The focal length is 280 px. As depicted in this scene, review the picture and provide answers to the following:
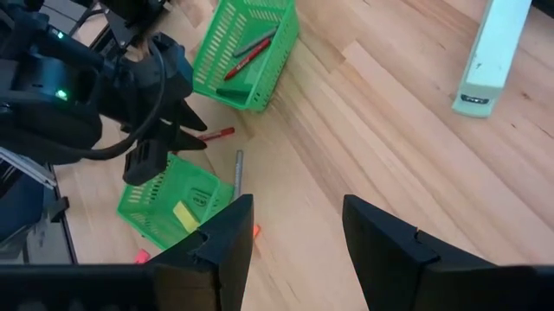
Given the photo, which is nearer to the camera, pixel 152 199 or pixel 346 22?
pixel 346 22

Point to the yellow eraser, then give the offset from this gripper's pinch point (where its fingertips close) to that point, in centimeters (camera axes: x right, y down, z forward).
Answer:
[187,218], offset (-13.3, 6.9, 29.2)

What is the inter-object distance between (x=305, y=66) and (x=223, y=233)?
0.332 meters

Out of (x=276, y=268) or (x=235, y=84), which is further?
(x=235, y=84)

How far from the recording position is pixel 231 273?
0.234 feet

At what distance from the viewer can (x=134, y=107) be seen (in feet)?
0.954

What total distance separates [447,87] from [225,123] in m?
0.280

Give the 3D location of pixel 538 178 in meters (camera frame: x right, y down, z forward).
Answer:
(0.236, 0.019, 0.247)

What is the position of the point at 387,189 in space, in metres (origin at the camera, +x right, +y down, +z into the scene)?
(0.122, 0.035, 0.300)

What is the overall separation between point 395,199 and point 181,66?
262mm

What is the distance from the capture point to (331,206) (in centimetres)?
32.4

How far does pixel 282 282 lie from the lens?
333mm

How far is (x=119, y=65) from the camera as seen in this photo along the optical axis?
0.940 feet

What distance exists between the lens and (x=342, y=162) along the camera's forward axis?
0.327 metres

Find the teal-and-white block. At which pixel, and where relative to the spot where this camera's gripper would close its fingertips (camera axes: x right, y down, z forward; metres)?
[488, 56], offset (0.172, -0.104, 0.126)

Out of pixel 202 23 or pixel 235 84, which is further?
pixel 202 23

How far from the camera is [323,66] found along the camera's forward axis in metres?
0.357

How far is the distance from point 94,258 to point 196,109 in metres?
0.323

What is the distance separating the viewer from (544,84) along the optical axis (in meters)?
0.256
